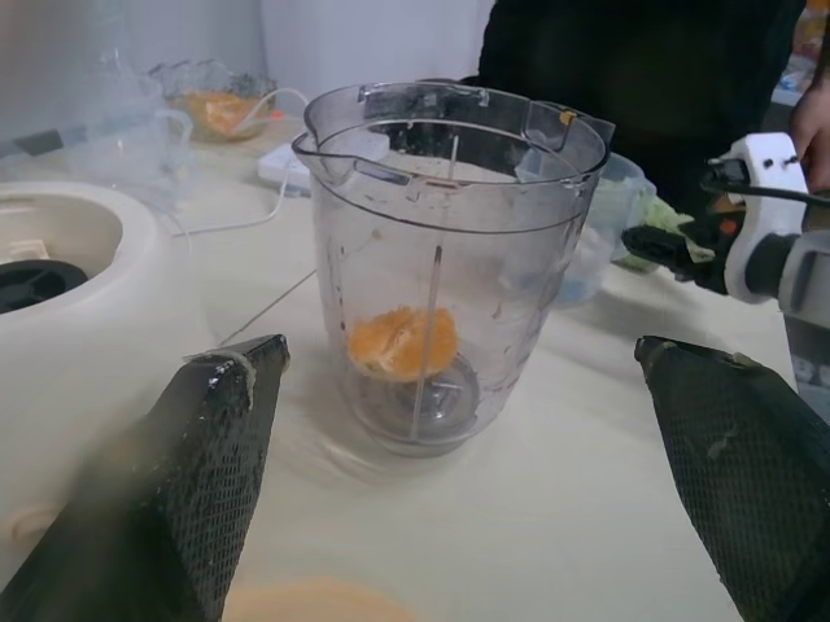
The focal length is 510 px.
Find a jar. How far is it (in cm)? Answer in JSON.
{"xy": [448, 259], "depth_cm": 18.8}
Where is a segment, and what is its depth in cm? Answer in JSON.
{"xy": [403, 342], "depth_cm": 22.2}
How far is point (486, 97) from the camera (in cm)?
26.2
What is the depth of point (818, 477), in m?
0.06
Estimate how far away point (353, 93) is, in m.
0.24
